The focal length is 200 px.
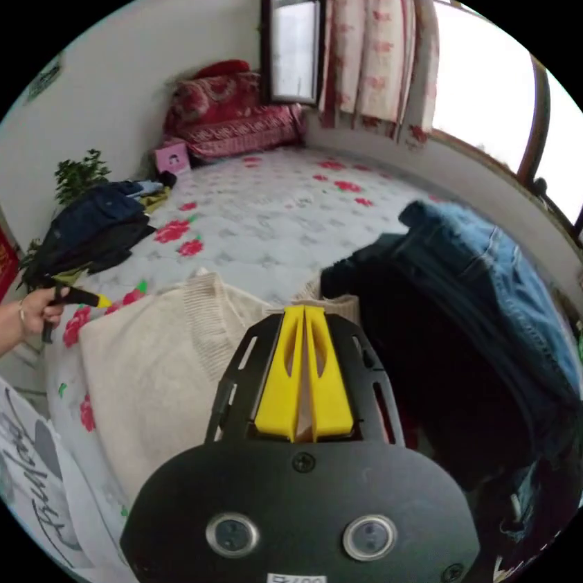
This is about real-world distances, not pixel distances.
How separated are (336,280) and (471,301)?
0.179 meters

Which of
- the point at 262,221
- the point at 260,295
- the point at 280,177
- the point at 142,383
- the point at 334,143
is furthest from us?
the point at 334,143

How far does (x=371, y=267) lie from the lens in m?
0.231

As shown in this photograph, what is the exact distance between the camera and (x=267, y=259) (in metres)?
0.455

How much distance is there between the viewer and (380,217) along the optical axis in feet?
2.084

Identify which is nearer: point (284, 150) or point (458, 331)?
point (458, 331)

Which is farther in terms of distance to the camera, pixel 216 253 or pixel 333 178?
pixel 333 178

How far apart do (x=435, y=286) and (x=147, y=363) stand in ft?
1.447

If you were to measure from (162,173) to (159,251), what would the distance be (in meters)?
0.629

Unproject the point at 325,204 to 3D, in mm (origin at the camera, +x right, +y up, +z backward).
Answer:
(119, 316, -671)

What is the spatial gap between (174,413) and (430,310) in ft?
1.224

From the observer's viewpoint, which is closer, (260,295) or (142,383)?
(142,383)

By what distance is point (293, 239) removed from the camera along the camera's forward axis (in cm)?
51.4

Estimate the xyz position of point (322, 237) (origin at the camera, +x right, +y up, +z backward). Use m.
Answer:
(0.083, 0.150, -0.525)

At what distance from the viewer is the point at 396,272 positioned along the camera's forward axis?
0.673 ft

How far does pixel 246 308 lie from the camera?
360 millimetres

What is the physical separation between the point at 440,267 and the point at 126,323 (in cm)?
50.0

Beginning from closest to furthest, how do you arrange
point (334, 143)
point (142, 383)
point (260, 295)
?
point (142, 383) → point (260, 295) → point (334, 143)

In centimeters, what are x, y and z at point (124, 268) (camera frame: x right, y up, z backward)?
(-47.9, 8.0, -44.4)

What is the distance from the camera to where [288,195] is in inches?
28.01

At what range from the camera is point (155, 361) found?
11.05 inches

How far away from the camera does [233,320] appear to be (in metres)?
0.343

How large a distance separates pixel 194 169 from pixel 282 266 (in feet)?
3.797
